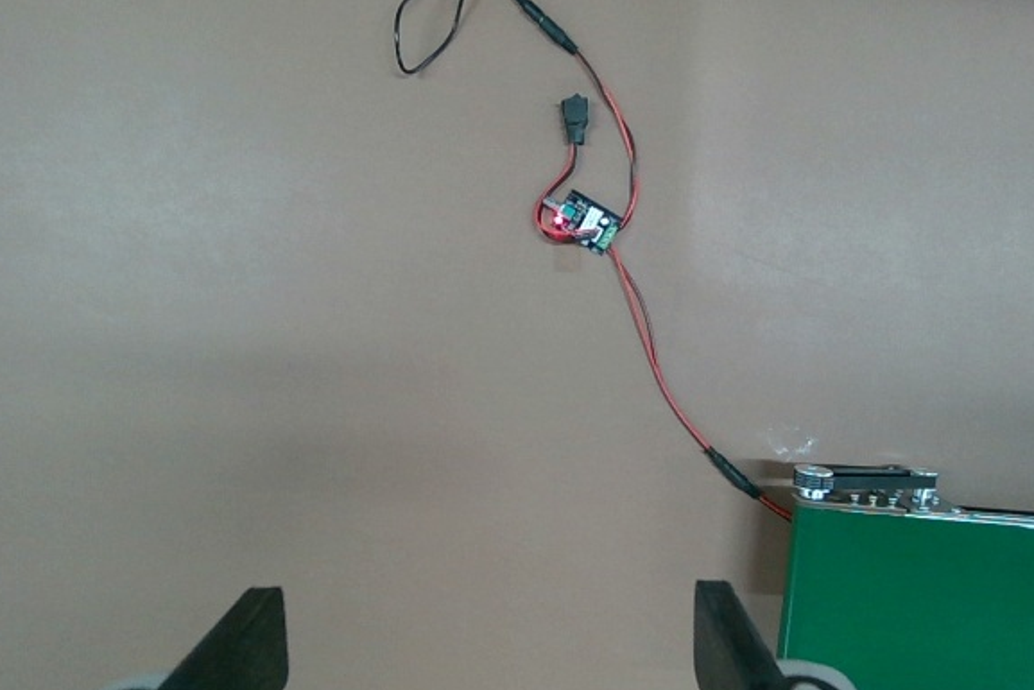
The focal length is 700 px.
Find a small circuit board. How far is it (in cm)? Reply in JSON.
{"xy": [577, 214], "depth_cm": 56.5}
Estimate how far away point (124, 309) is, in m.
0.58
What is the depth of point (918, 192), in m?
0.57
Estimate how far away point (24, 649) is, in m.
0.61
